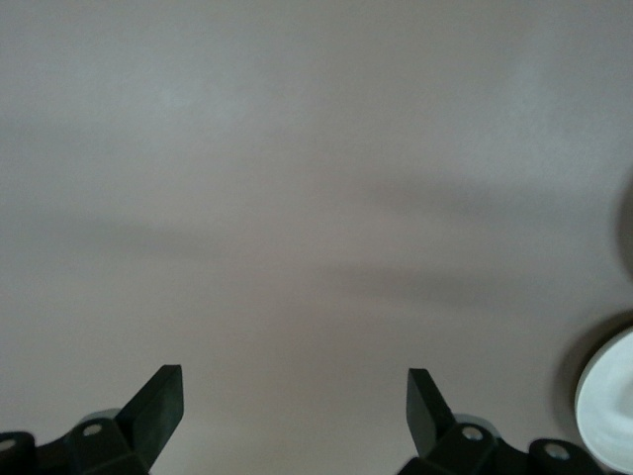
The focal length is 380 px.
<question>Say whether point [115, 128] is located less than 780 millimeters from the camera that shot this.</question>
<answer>yep</answer>
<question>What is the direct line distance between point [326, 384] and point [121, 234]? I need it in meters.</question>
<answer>approx. 0.267 meters</answer>
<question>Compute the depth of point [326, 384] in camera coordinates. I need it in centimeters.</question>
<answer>approx. 42.1 centimeters</answer>
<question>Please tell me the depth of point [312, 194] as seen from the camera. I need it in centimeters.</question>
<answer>approx. 37.1 centimeters</answer>
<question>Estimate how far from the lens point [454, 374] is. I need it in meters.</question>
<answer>approx. 0.418 meters</answer>
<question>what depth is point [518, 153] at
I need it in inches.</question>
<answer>approx. 14.3 inches</answer>
